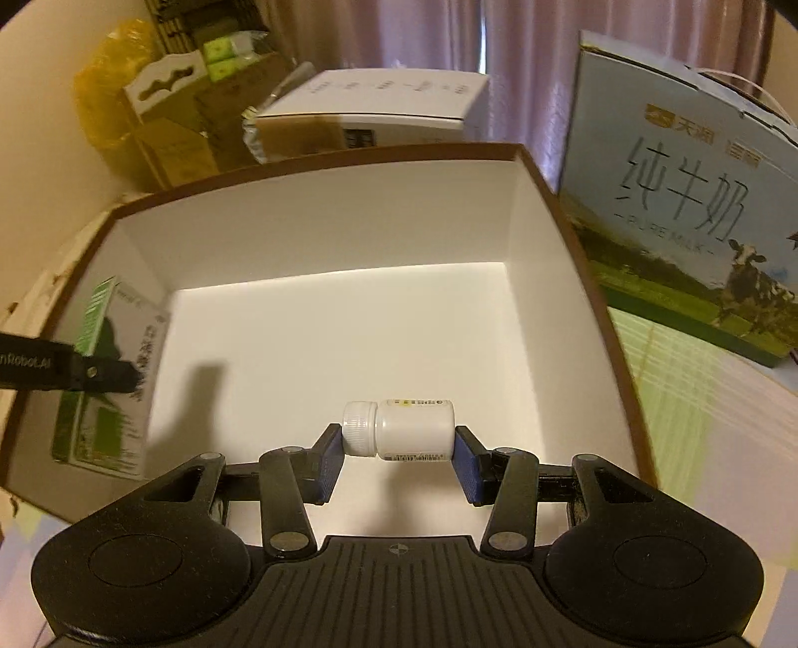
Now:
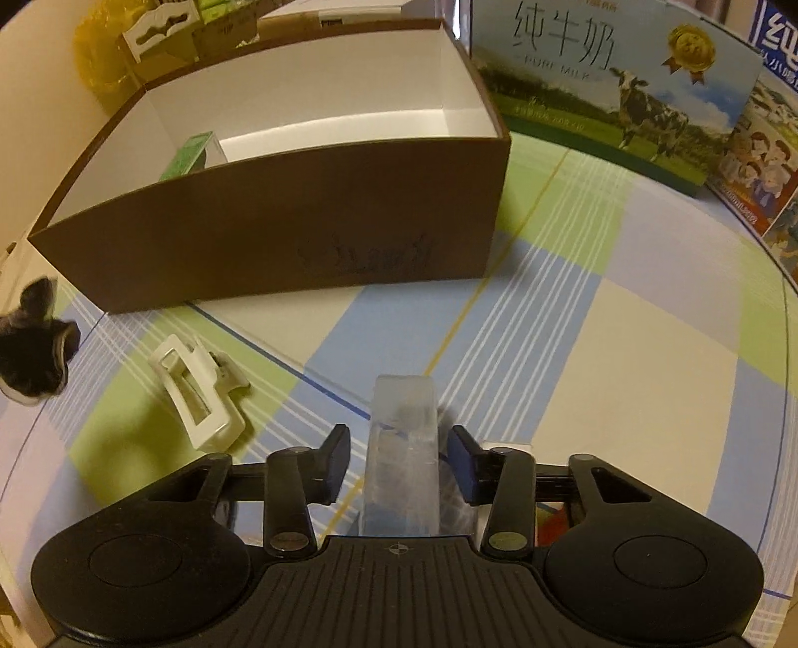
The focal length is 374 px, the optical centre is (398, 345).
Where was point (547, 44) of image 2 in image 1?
[662, 203]
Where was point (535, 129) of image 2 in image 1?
[621, 300]
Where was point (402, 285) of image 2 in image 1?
hidden
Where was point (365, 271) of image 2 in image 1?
hidden
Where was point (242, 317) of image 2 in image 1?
hidden
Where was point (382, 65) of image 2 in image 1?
[431, 207]
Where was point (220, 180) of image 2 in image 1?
hidden
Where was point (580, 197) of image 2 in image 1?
[668, 410]
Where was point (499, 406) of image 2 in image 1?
out of view
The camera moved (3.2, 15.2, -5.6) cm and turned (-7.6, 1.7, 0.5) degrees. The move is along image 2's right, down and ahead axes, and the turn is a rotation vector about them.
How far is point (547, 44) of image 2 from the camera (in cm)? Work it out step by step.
In image 1: (662, 203)
Lens distortion: too large to triangulate
Depth: about 23.3 cm
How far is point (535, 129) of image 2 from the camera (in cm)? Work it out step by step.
In image 1: (621, 300)
Lens distortion: too large to triangulate
Depth: about 32.5 cm
